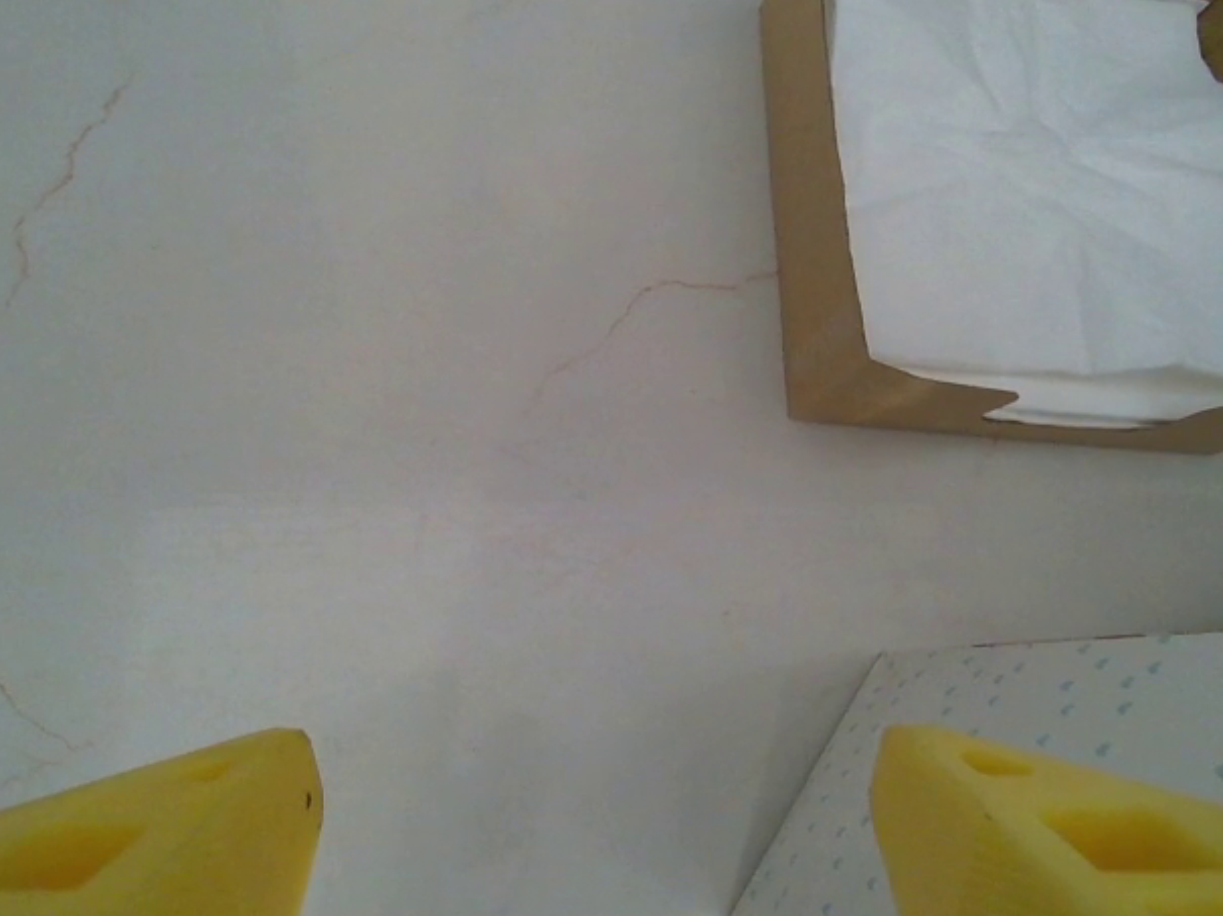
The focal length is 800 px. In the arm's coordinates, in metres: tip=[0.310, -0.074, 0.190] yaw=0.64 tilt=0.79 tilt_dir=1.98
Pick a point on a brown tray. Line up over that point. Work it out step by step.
Brown tray: pixel (1007, 211)
Going straight down, the gripper lands at: (475, 746)
Gap right in the image ≈ 0.196 m
Gap up in the image ≈ 0.194 m
Image right, in the arm's axes = (cos(yaw), sin(yaw)) = (cos(0.64), sin(0.64)) = (0.802, 0.597)
Image up, in the arm's axes = (-sin(yaw), cos(yaw)) = (-0.597, 0.802)
Move = gap right * image right + gap up * image up = 0.196 * (0.802, 0.597) + 0.194 * (-0.597, 0.802) = (0.041, 0.273) m
Goal = tip + move = (0.310, -0.074) + (0.041, 0.273) = (0.351, 0.199) m
Length of the move = sqrt(0.041^2 + 0.273^2) = 0.276 m
Lined up already (within 0.02 m)? 0.276 >= 0.02, so no
